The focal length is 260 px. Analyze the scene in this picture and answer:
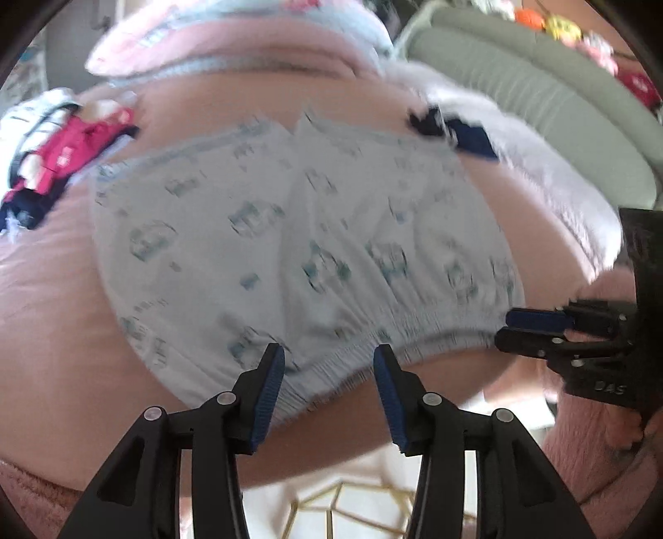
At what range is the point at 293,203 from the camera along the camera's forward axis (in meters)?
0.203

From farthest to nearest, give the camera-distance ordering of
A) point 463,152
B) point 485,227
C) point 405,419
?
point 463,152
point 485,227
point 405,419

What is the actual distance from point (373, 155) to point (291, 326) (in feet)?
0.773

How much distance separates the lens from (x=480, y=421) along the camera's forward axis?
6.4cm

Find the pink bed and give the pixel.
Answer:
(50, 290)

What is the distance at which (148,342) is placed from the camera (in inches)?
4.80

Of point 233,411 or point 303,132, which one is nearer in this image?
point 233,411

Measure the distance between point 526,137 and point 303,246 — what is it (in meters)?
0.752

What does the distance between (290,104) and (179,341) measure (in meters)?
0.395

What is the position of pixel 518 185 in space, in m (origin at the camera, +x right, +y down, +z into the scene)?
(0.358, -0.184, 0.357)

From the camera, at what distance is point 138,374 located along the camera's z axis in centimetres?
11.1

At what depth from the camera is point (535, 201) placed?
1.128 feet

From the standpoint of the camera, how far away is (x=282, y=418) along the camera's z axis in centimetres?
12.0

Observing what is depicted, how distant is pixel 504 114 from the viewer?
55.5cm

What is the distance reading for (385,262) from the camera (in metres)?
0.183

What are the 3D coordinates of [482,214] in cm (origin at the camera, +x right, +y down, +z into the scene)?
(18.4, -8.1, 25.8)

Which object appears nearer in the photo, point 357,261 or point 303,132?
point 357,261

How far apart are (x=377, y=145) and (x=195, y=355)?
12.32 inches
